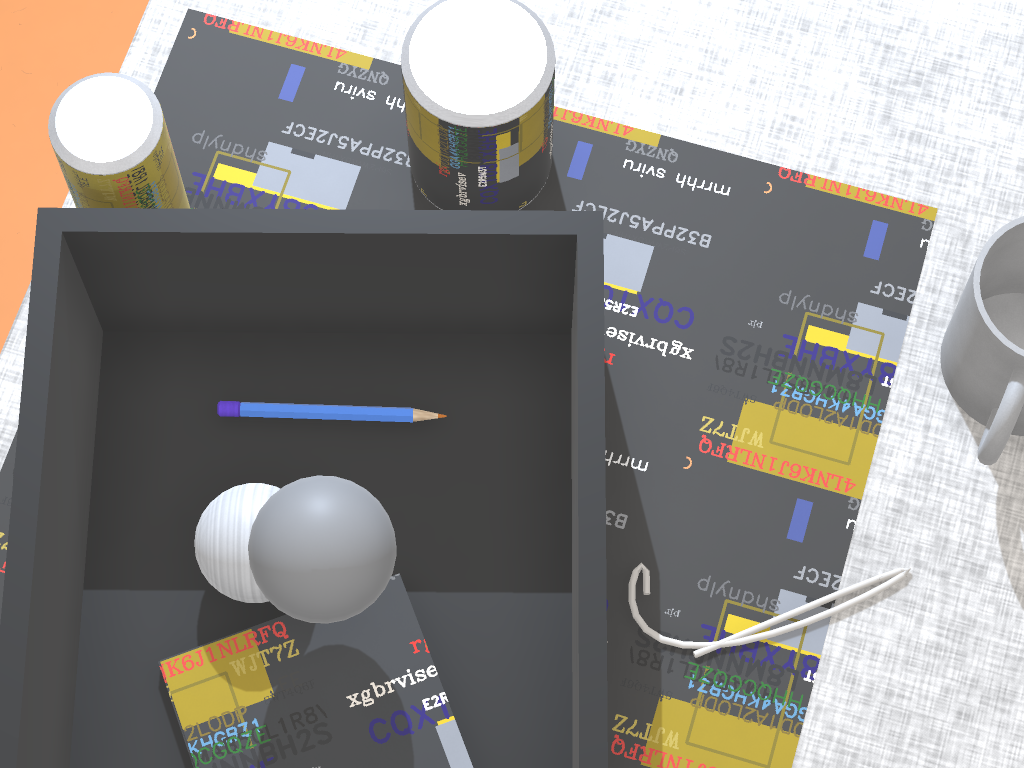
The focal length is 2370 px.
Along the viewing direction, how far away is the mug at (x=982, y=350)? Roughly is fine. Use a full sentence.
Relative to the camera, the mug at (x=982, y=350) sits at a depth of 112 cm.
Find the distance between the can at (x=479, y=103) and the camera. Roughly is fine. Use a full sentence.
As far as I can tell, the can at (x=479, y=103) is 112 cm from the camera.
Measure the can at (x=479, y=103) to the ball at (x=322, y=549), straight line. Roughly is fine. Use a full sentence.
Measured in 3D, the distance from the can at (x=479, y=103) to the ball at (x=322, y=549) is 23 cm.
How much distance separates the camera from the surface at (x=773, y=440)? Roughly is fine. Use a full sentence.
The camera depth at the surface at (x=773, y=440) is 117 cm.
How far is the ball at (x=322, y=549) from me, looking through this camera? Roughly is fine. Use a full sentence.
The z-distance from the camera to the ball at (x=322, y=549) is 104 cm.
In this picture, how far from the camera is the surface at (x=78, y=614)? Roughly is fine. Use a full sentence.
The surface at (x=78, y=614) appears at a camera distance of 113 cm.
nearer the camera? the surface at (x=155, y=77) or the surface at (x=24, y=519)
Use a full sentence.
From the camera's viewpoint, the closer of the surface at (x=155, y=77) and the surface at (x=24, y=519) is the surface at (x=24, y=519).
